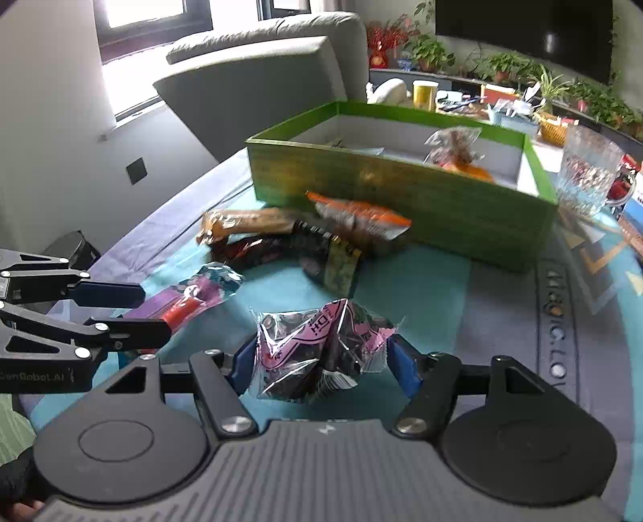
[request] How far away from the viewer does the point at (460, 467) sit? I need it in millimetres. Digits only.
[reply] 40
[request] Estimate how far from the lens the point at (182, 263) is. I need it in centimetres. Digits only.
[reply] 24.9
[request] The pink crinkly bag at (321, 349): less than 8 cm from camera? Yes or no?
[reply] no
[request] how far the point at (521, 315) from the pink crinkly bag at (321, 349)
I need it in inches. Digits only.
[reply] 6.3
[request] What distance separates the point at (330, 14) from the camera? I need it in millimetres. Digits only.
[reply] 518
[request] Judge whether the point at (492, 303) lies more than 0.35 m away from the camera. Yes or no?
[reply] no
